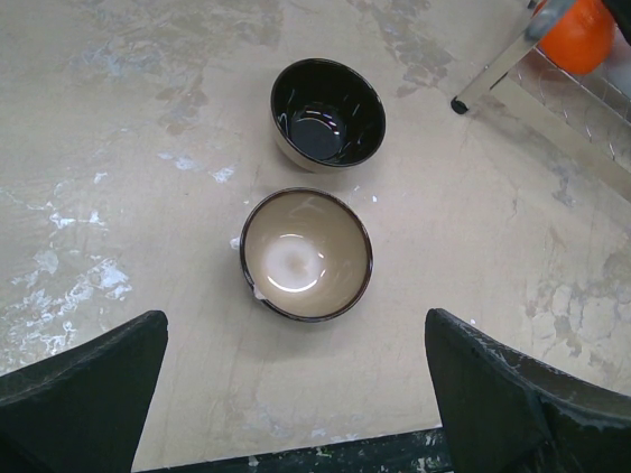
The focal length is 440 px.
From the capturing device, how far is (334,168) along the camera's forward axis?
15.38 inches

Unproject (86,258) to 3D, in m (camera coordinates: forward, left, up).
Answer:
(0.355, 0.187, -0.018)

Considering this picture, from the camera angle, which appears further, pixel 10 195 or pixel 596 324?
pixel 596 324

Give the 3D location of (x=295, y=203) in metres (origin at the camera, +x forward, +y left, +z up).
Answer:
(0.374, 0.017, 0.028)

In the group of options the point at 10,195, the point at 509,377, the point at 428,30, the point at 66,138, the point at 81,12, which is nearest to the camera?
the point at 509,377

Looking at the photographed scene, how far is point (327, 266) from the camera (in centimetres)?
39.9

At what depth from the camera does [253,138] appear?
43.7 centimetres

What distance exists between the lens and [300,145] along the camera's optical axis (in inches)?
17.25

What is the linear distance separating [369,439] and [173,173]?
0.300 meters

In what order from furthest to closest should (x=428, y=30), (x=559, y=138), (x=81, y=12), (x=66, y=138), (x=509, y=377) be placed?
(x=428, y=30) > (x=559, y=138) > (x=81, y=12) > (x=66, y=138) > (x=509, y=377)

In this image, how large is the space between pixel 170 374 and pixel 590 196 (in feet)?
1.802

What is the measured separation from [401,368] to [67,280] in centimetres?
30.1

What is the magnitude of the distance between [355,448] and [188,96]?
36.5 centimetres

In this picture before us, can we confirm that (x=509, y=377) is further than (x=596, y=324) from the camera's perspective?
No

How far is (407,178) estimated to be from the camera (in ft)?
1.580

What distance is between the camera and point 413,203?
47.4 centimetres

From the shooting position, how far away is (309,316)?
346 mm

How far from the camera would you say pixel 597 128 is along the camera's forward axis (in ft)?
2.017

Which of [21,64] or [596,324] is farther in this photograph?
[596,324]

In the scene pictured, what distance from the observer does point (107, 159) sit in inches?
15.17

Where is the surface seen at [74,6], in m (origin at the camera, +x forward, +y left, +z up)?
(0.421, 0.232, 0.221)

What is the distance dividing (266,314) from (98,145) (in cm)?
21.1

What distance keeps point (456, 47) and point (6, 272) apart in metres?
0.560
